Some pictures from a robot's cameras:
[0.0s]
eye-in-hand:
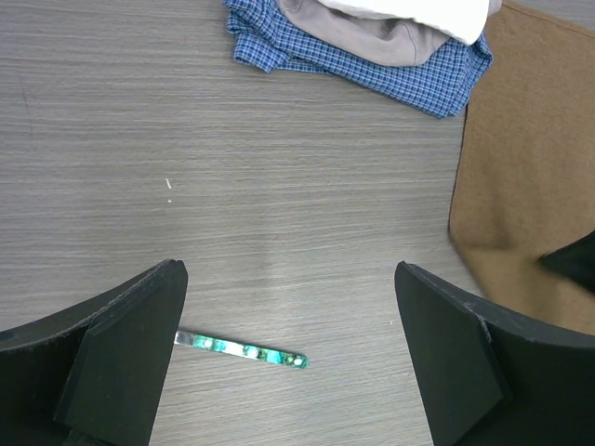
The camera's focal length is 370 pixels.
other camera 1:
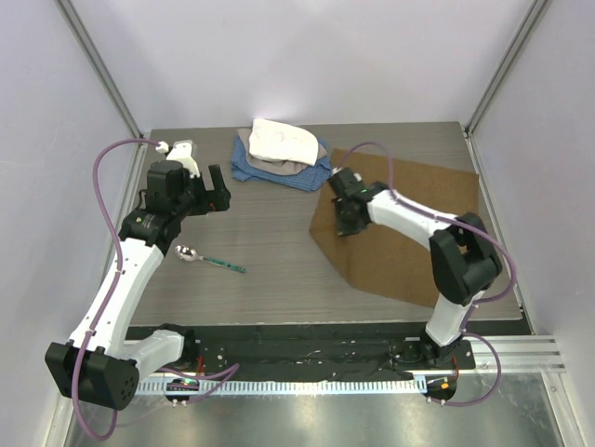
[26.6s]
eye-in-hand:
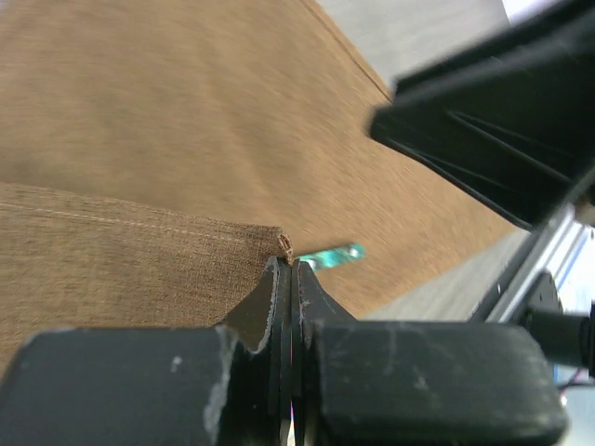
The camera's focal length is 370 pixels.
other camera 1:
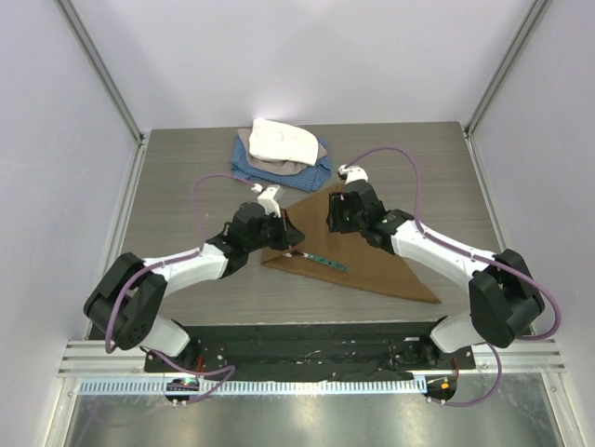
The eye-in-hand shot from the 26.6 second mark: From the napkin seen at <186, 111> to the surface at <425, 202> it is 0.24 meters.
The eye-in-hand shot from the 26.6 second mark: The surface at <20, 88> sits 0.18 meters from the camera.
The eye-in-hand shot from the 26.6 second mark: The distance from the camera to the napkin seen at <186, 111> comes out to 0.23 meters.
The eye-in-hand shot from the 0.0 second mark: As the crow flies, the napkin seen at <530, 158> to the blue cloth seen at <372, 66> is 0.24 meters.
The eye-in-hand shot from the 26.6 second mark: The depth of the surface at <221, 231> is 0.17 meters.
